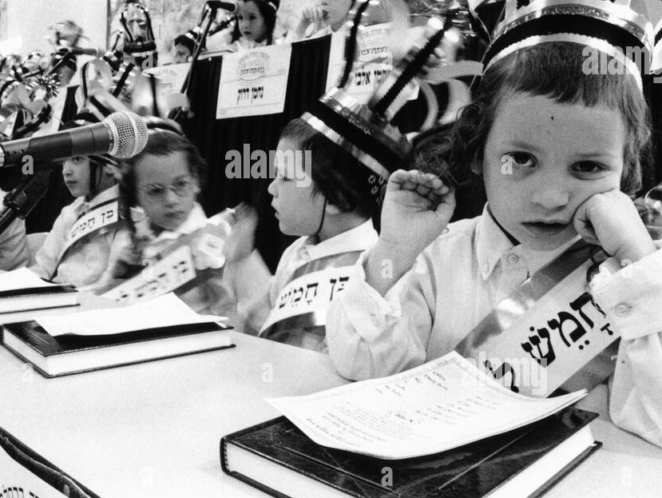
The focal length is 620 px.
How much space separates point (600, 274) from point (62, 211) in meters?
2.18

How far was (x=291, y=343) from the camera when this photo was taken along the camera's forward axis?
1.42 m

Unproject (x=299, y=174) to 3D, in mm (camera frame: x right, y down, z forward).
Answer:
(-75, -173, 1437)

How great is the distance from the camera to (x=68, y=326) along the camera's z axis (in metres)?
0.98

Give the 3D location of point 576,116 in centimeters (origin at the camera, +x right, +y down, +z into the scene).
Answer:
(30, -16, 78)

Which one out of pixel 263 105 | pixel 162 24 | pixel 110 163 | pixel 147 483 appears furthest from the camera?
pixel 162 24

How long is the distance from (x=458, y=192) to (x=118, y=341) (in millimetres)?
622

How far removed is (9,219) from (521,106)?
0.61m

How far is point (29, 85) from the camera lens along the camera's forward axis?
8.91ft

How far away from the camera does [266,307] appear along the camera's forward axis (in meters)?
1.73

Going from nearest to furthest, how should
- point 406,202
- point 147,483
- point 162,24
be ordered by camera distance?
point 147,483
point 406,202
point 162,24

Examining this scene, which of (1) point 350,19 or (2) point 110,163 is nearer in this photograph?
(1) point 350,19

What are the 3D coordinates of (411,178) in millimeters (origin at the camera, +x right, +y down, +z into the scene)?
(117, -104, 926)

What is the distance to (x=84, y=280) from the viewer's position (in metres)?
2.17

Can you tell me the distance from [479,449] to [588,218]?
357 millimetres

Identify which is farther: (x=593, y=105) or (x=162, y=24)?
(x=162, y=24)

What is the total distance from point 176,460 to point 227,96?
4.54 ft

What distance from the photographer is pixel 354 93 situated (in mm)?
1285

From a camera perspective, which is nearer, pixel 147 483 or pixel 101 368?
pixel 147 483

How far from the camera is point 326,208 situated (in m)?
1.45

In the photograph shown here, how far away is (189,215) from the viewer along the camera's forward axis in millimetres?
1934

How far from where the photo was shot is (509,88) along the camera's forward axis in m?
0.82

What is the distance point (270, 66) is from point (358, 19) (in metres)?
0.31
